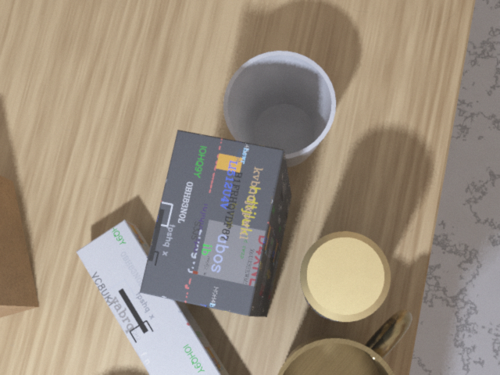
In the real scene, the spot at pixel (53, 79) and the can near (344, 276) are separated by 12.6 inches, point to point.
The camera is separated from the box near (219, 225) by 15.8 inches.
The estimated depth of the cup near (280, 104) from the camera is 22.6 inches.
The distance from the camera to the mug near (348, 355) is 21.1 inches.
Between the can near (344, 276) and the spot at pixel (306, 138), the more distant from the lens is the spot at pixel (306, 138).
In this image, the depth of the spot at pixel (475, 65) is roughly 47.5 inches.
